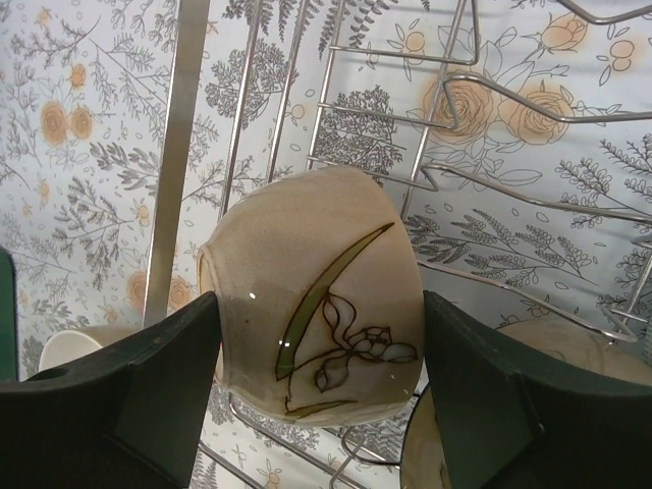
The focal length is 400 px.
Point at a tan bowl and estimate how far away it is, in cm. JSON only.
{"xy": [309, 264], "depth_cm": 12.5}
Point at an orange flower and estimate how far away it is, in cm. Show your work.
Pixel: (53, 114)
Edge pixels: (53, 101), (53, 145)
Apparent size = 145 - 101 = 44 px
Real size ≈ 3.9 cm
Distance from the camera = focal length * real size / apparent size = 400 * 3.9 / 44 = 35.5 cm
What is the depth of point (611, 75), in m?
0.184
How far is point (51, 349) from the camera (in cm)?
31.2
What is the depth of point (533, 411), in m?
0.066
